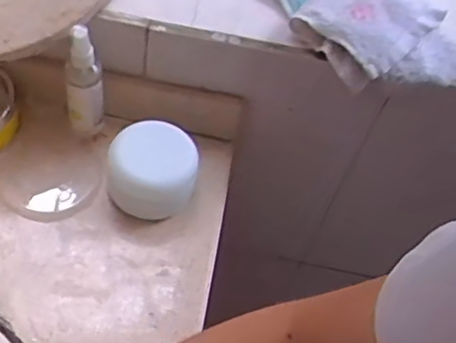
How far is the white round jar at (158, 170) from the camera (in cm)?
63.7
